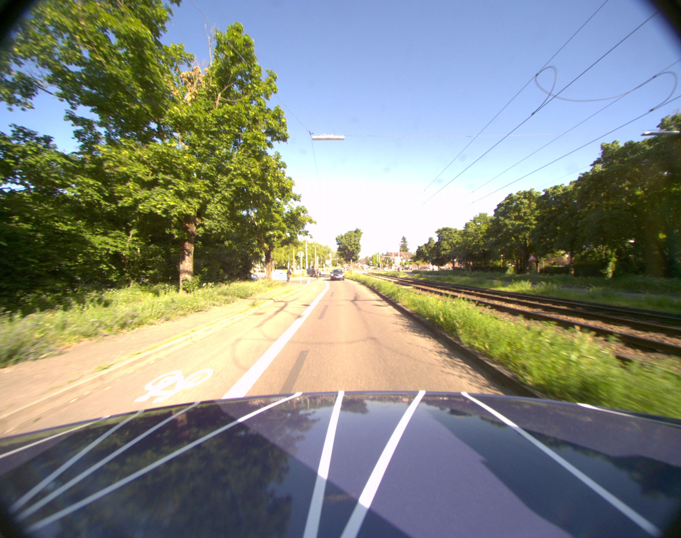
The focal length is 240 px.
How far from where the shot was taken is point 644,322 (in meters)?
7.07

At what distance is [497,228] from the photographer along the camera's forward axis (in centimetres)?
3522

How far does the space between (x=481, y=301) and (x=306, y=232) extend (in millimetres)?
17587

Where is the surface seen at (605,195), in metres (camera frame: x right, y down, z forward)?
(22.50, -6.45, 20.38)

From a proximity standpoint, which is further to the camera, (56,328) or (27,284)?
(27,284)

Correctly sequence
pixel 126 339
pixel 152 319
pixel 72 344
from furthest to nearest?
pixel 152 319
pixel 126 339
pixel 72 344

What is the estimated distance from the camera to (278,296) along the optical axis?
14085 millimetres

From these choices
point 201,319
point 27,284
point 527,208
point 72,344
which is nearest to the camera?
point 72,344

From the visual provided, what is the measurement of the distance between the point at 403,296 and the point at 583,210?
21091mm

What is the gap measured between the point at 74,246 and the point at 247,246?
65.5 ft

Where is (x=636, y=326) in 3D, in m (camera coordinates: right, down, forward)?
(8.70, 1.61, 7.04)

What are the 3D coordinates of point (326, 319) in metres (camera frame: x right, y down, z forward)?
(-0.52, 1.60, 7.99)

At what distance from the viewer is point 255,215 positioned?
19274 mm

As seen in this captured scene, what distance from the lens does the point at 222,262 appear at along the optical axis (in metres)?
20.6

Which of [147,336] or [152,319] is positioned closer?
[147,336]

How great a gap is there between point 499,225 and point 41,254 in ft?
141

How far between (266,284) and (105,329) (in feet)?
43.9

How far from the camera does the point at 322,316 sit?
28.2 ft

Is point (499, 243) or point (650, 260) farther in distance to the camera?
point (499, 243)

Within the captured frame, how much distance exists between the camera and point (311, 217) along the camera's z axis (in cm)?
2354

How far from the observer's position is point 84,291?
1011 centimetres

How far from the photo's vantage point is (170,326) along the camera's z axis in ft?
22.5

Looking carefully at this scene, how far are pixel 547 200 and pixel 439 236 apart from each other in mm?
37002
